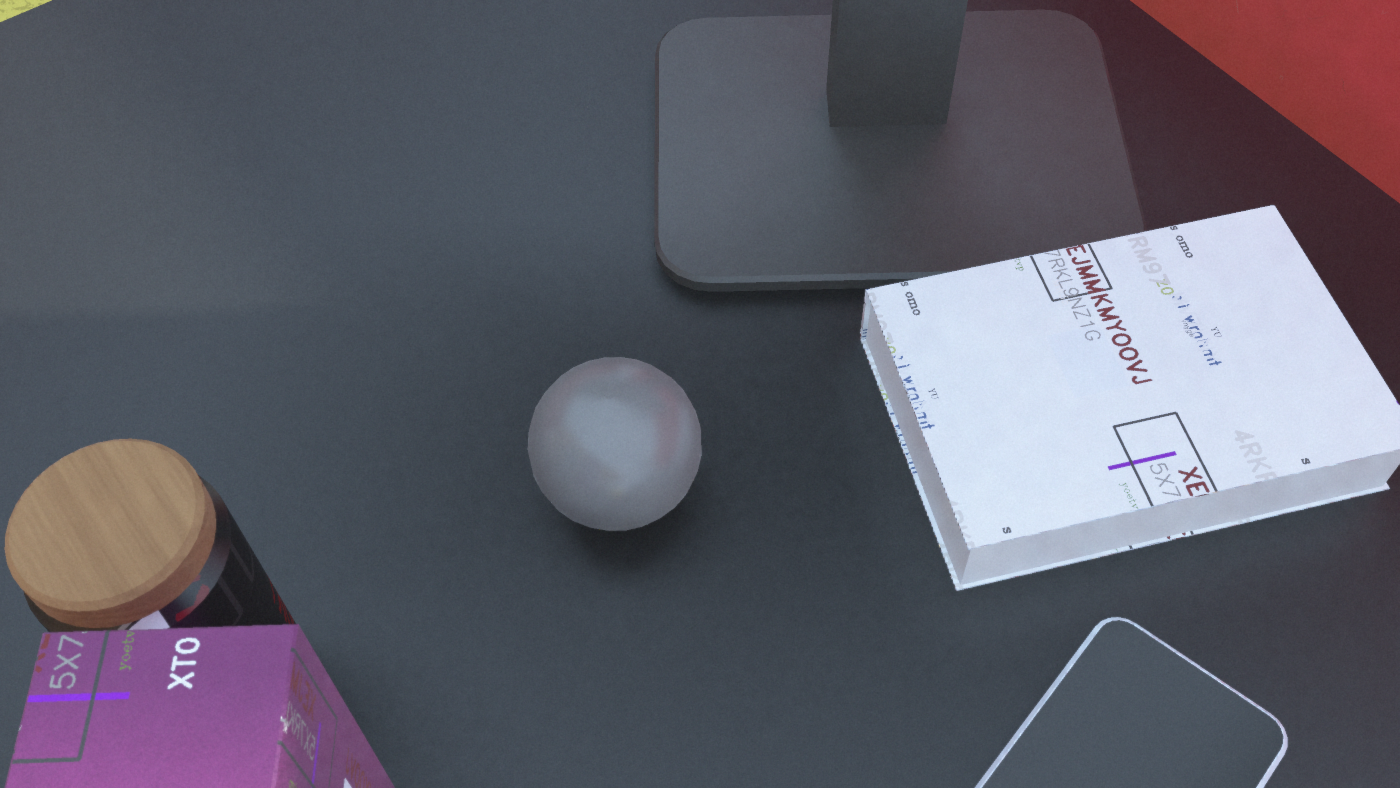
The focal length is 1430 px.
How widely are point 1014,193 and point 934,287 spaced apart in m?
0.09

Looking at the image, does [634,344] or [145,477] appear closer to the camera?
[145,477]

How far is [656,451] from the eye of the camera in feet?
1.71

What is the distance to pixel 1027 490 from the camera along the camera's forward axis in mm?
535

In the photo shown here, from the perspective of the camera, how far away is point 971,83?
68.9 cm

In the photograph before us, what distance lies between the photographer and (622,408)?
0.52m

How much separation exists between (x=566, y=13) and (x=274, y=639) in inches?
18.10

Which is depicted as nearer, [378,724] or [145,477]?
[145,477]

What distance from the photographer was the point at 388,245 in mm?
652

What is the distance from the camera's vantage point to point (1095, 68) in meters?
0.69

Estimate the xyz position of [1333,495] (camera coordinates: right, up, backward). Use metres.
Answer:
(0.251, -0.040, -0.567)

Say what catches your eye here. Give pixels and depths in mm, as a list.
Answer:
- monitor (882, 145): 667 mm
- book (1126, 394): 558 mm

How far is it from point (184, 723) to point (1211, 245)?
445mm

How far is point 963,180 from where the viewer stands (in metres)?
0.65

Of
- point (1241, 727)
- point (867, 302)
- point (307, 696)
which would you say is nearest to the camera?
point (307, 696)

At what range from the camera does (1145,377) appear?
562 mm

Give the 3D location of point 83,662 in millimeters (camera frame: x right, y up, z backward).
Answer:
(-153, -67, -355)

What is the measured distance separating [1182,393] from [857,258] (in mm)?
151
